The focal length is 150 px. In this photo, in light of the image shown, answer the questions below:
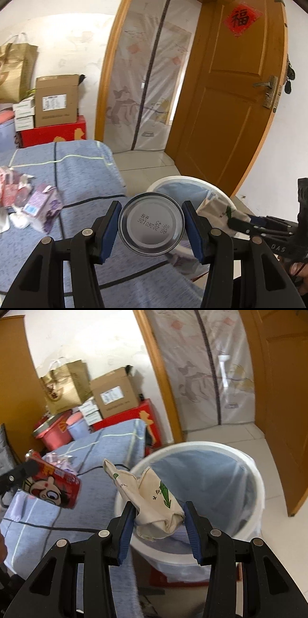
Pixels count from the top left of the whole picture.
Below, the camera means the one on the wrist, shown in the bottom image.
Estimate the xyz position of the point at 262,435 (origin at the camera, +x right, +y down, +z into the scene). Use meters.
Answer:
(0.951, -0.261, 1.015)

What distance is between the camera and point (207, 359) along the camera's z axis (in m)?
0.908

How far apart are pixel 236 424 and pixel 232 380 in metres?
0.448

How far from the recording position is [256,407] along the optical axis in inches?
41.15

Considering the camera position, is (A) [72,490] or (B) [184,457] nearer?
(A) [72,490]

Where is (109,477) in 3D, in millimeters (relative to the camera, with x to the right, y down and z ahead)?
(-95, 28, 299)

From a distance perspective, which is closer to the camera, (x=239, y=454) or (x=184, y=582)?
(x=239, y=454)

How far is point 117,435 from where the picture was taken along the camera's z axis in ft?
1.522

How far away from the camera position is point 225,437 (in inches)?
45.93

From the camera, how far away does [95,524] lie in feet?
0.694

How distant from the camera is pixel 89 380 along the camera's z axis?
85.7 cm

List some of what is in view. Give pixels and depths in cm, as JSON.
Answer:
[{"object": "crumpled paper wrapper", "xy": [156, 499], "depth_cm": 11.3}, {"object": "red can", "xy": [52, 485], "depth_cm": 14.2}, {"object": "white bin", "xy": [251, 466], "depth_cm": 20.4}]

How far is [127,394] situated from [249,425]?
115.9 centimetres

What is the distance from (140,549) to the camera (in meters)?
0.161

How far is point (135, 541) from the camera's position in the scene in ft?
0.565

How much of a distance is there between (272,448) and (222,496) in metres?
0.912

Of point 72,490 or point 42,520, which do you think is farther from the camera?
point 42,520

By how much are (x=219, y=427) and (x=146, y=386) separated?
0.810 meters
